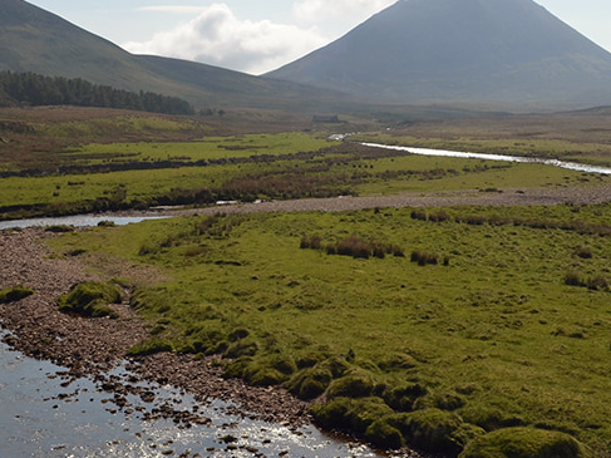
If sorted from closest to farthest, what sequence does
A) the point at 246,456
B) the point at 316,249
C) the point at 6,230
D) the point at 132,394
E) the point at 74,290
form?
the point at 246,456, the point at 132,394, the point at 74,290, the point at 316,249, the point at 6,230

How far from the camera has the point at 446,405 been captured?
2870cm

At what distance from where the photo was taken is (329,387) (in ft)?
101

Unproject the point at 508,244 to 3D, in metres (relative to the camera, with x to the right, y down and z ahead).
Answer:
(16.03, 1.13, 57.60)

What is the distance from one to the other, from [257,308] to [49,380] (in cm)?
1256

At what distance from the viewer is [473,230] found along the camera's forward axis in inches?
2496

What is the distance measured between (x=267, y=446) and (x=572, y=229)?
45.7 meters

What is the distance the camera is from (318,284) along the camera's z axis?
149 feet

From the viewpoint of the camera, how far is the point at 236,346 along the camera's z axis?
116 feet

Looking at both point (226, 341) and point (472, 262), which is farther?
point (472, 262)

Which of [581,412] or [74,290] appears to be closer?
[581,412]

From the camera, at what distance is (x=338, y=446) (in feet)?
89.3

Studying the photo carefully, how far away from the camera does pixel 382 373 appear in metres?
32.0

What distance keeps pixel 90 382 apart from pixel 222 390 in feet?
19.9

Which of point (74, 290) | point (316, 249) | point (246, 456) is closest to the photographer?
point (246, 456)

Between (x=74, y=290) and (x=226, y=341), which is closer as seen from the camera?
(x=226, y=341)

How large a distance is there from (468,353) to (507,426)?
20.9ft

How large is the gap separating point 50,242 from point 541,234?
41713 millimetres

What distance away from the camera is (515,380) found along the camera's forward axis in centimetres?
3036

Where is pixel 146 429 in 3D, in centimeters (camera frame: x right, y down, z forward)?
(-609, 762, 2804)

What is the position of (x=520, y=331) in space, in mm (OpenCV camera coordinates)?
(10634, 5063, 36503)

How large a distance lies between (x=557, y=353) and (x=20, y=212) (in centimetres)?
6100

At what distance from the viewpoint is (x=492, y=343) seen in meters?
35.1
